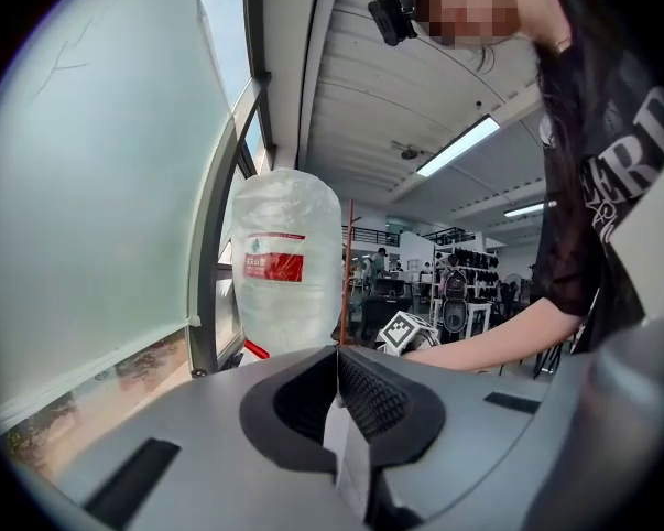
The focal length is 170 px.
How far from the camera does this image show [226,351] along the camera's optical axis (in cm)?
106.6

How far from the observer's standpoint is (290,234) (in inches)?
13.43

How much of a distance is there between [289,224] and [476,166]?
310.3 cm

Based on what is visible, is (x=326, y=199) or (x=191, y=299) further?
(x=191, y=299)

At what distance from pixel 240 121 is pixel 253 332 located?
1181 millimetres

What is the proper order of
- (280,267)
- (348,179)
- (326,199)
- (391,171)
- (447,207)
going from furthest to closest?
(447,207) > (348,179) > (391,171) > (326,199) > (280,267)

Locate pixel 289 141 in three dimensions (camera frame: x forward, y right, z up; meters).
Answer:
(1.682, -0.520, 1.480)

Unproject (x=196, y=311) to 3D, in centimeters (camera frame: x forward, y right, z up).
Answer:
(67.7, -66.6, -22.7)

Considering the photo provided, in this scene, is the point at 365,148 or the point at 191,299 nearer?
the point at 191,299

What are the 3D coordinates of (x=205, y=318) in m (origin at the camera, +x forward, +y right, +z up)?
(0.700, -0.633, -0.269)

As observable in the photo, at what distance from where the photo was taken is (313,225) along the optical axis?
1.178ft

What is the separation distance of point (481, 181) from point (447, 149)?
5.100 ft

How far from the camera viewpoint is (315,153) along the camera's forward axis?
223.0 cm

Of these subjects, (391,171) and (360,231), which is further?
(360,231)

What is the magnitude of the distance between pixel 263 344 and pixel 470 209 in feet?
14.846

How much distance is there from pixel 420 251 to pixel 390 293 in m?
2.941

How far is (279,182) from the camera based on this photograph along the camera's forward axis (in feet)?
1.131

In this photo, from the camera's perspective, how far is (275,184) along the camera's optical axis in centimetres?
34.4

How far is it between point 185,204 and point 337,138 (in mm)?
2063

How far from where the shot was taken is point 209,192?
2.321ft

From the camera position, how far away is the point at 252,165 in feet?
3.750

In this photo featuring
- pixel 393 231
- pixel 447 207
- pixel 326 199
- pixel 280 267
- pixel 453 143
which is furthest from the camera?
pixel 393 231

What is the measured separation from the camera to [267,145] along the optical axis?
168.2 cm
